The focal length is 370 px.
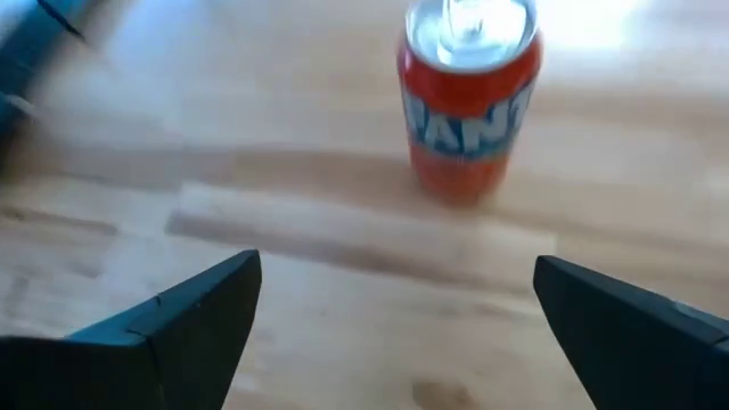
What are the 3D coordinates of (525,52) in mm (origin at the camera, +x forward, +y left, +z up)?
(143, -61, 60)

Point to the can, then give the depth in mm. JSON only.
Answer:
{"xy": [468, 97], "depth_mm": 150}

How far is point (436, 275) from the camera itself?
0.236m

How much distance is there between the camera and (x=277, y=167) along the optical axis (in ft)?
0.932

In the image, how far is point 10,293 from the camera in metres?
0.281

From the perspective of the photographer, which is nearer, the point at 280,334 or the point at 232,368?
the point at 232,368

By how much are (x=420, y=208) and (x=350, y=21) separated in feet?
0.621

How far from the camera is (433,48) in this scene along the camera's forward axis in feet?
0.482

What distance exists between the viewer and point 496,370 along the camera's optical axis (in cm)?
21.1

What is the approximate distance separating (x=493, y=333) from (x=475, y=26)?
167 mm

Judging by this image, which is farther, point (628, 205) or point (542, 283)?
point (628, 205)

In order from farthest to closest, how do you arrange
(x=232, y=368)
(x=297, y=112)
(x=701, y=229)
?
1. (x=297, y=112)
2. (x=701, y=229)
3. (x=232, y=368)

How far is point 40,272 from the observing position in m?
0.284

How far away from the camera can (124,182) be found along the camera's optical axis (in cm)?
30.2

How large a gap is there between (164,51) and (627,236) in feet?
1.355

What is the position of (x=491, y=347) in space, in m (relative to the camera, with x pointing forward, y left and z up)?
(0.216, -0.072, -0.084)

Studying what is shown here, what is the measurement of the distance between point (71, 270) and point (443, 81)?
0.309 m

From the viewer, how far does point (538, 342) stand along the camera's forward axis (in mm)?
213
